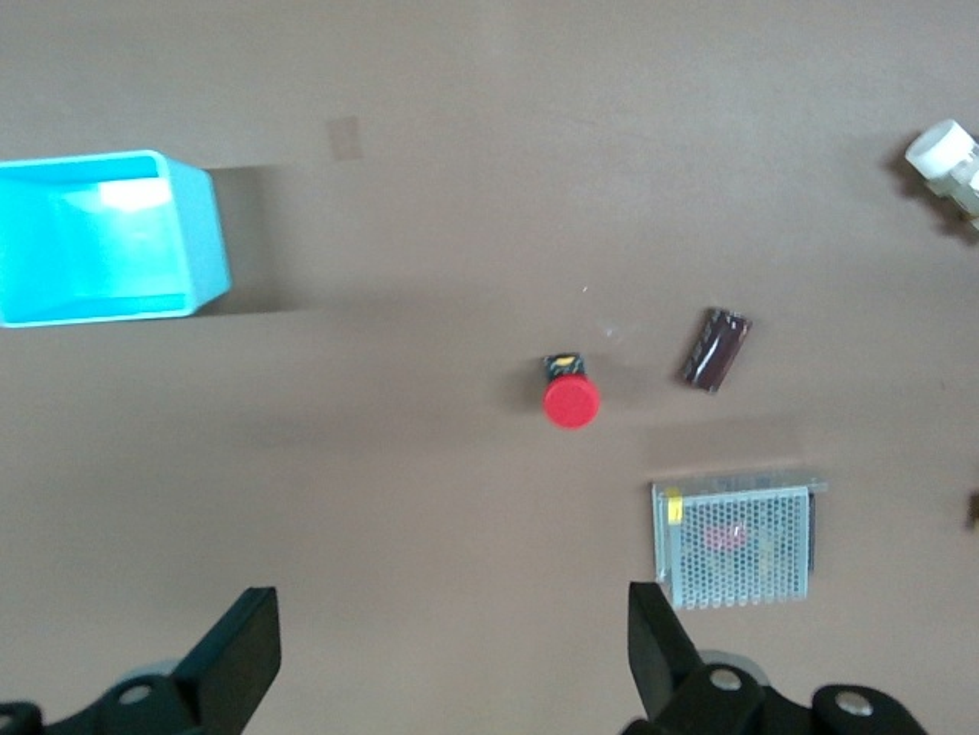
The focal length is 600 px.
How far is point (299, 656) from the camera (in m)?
0.562
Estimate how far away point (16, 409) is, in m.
0.506
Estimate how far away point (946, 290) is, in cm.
44.6
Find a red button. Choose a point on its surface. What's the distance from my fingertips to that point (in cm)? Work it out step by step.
Where the fingertips would meet: at (457, 598), depth ≈ 16.4 cm
Red button: at (572, 398), depth ≈ 40.4 cm
Forward = object depth - fingertip depth = 40.4 - 16.4 = 24.0 cm
Right of the fingertips ≈ 6.4 cm
Down from the fingertips ≈ -4.5 cm
Distance = sqrt(forward^2 + right^2 + down^2) = sqrt(24.0^2 + 6.4^2 + (-4.5)^2) = 25.2 cm
